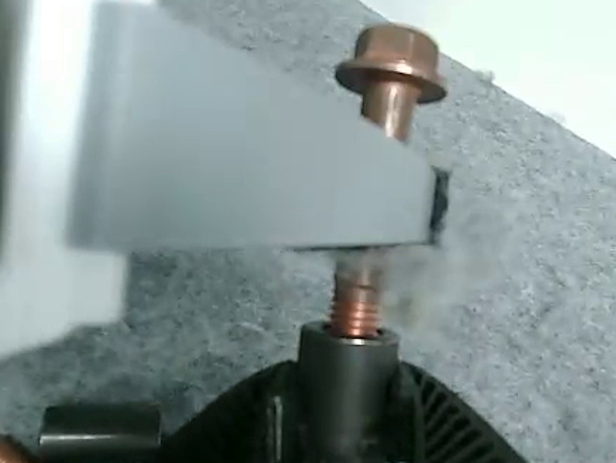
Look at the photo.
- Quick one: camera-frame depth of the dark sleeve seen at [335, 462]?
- Its depth is about 11.6 cm.
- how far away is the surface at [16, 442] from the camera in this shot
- 20.4 cm.
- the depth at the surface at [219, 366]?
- It's 23.9 cm away.
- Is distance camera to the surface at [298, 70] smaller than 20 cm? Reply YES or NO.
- NO.
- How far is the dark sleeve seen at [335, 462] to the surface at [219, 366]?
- I get 12.9 cm.
